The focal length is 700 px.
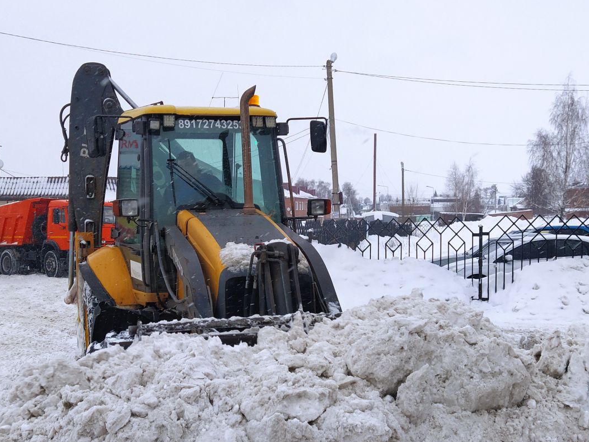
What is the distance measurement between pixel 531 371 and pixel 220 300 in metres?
2.44

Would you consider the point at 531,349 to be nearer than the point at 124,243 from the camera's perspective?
Yes

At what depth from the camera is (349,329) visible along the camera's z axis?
14.3 feet

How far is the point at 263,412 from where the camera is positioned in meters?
3.49

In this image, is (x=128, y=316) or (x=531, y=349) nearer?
(x=531, y=349)

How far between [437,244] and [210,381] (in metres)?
20.4

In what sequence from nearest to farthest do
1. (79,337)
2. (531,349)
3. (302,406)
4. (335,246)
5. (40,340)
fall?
(302,406)
(531,349)
(79,337)
(40,340)
(335,246)

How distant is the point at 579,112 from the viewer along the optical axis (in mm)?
39864

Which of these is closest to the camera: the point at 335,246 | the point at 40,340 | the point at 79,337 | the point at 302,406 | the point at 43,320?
the point at 302,406

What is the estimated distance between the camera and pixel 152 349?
14.2 ft

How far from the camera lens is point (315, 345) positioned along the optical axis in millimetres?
4245

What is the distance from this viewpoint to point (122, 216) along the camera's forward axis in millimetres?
6668

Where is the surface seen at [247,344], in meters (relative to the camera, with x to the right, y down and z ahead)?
(-0.31, 0.81, 4.58)

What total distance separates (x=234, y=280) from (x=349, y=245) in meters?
14.6

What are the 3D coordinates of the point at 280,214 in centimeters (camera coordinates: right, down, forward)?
(-15, -6, 691)

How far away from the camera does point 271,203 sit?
6.89m

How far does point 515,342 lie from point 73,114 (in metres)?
5.85

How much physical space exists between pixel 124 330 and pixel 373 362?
2916 mm

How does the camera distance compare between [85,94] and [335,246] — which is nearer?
[85,94]

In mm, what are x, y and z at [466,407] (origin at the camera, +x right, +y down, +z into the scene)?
(933, 1012, 3815)

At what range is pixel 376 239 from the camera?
2691 cm

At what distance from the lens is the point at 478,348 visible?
396 cm

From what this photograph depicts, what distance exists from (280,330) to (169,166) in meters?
2.39
